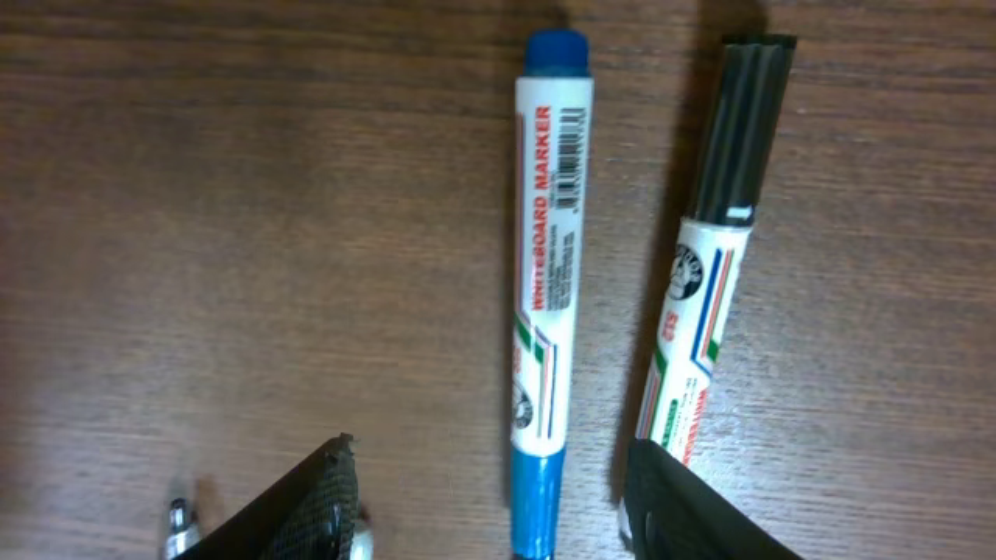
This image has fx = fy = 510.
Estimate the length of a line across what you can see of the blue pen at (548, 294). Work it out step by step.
Actual size ~ 1.4 cm
Opposite edges: (516, 294), (577, 295)
Size in the image = sqrt((577 - 516)**2 + (295 - 294)**2) = 61 px
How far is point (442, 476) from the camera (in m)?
0.157
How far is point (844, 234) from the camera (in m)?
0.125
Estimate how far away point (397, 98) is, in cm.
11.8
